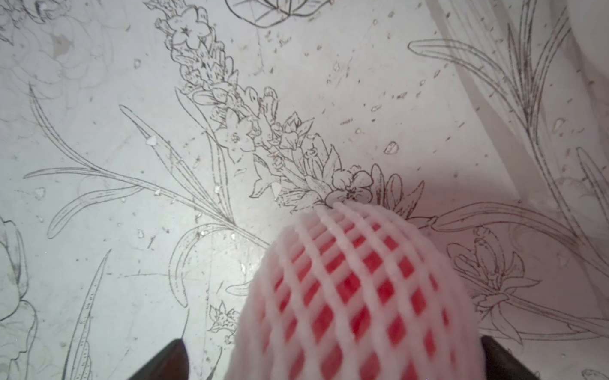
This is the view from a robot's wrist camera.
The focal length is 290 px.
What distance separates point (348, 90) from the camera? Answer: 13.3 cm or so.
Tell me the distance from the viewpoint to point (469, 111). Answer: 12.1 cm from the camera.
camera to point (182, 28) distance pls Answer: Around 14.8 cm.
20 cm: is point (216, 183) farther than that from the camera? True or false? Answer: False.
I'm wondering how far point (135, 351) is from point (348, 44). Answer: Best guess: 18.7 cm.
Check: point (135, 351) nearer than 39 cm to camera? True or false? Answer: True.
